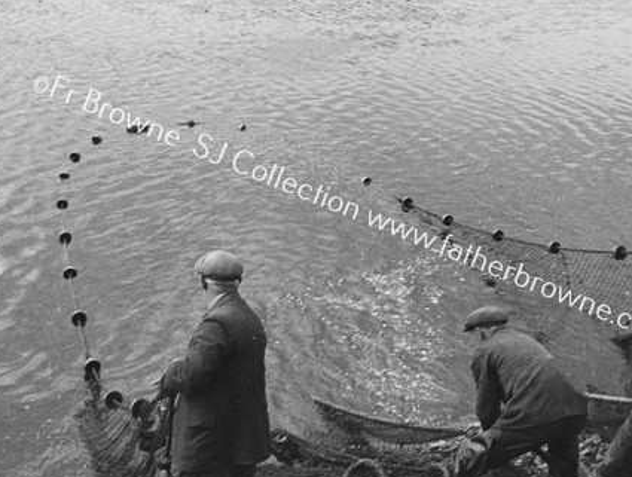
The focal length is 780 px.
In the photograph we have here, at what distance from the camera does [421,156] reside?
1720cm

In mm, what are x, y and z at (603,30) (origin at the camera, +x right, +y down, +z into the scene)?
(11094, -8051, 29673)

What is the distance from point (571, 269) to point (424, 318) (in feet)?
8.11

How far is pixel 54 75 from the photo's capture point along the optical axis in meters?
20.8

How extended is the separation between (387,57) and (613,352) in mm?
16301

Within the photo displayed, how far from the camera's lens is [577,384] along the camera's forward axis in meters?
9.69

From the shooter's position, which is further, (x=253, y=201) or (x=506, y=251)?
(x=253, y=201)

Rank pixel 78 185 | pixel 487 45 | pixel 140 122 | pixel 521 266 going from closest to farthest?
pixel 521 266 → pixel 78 185 → pixel 140 122 → pixel 487 45

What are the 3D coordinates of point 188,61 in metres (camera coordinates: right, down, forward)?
(-3.70, -5.13, 22.85)

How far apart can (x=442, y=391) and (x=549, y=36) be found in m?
22.3

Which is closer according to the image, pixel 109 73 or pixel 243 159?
pixel 243 159

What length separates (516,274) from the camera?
39.8 feet

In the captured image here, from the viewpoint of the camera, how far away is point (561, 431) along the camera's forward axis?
21.0 feet

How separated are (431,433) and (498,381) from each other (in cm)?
127

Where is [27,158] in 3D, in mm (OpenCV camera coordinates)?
(-5780, -1612, 15967)

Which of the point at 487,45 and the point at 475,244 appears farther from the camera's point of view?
the point at 487,45

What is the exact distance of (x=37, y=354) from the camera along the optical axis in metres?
10.2

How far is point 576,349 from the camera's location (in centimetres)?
1048

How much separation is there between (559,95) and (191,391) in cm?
1863

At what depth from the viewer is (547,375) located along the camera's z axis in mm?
6424

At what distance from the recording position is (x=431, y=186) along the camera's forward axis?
1581 centimetres

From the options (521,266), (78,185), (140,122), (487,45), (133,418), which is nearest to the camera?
(133,418)

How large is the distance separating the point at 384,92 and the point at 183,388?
16.9 meters
